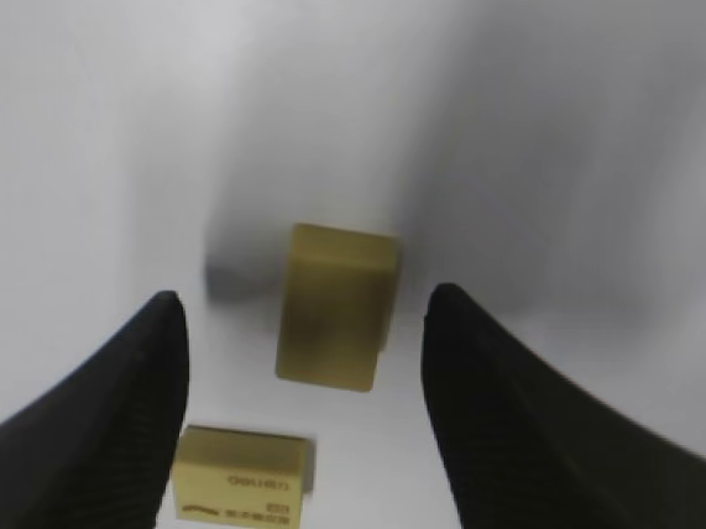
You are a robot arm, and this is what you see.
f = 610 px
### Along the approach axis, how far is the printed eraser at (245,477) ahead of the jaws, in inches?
Around 0.3 inches.

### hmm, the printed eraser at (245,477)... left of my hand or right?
Left.

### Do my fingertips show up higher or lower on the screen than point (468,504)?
Higher.

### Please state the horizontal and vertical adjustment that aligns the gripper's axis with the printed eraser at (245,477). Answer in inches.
Left: 0.6 inches, down: 1.8 inches.

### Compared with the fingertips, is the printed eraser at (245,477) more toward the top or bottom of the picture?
Bottom.

